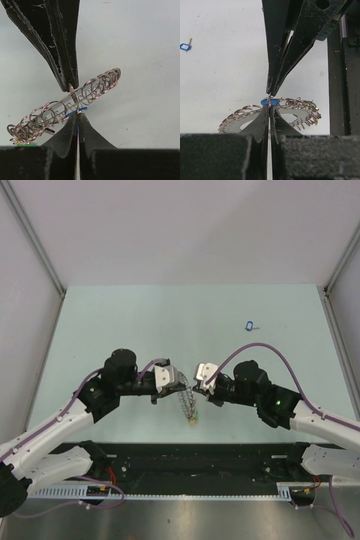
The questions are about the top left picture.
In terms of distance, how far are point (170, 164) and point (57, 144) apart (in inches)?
2.25

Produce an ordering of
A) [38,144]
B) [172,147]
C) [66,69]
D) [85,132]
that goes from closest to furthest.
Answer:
[85,132] → [66,69] → [38,144] → [172,147]

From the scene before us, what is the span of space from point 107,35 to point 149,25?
0.139 m

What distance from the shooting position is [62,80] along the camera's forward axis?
0.438 ft

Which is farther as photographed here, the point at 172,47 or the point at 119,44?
the point at 172,47

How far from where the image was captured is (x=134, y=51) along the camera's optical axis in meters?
0.447

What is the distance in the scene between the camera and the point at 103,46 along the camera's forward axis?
425 mm

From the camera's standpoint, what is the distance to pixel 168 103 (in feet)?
1.382

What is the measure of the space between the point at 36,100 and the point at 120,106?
177 mm

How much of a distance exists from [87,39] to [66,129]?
0.347m

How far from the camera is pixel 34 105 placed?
0.328 metres

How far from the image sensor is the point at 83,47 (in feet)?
1.339

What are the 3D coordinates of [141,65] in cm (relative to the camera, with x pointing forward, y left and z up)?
(43.8, -12.6, 5.9)

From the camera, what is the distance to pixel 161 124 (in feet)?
1.293

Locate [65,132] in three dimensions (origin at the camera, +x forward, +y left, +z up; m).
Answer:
(0.097, 0.014, -0.024)

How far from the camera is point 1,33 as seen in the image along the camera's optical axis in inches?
14.22

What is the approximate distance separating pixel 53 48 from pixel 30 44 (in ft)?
0.937

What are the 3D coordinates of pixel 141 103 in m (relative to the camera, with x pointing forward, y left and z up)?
(0.399, -0.114, -0.030)

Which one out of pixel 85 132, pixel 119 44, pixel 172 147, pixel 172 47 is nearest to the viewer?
pixel 85 132

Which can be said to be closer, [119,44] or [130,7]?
[119,44]

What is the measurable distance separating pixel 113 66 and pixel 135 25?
151 millimetres

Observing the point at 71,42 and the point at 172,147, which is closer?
the point at 71,42

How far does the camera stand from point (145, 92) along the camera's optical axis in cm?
41.2
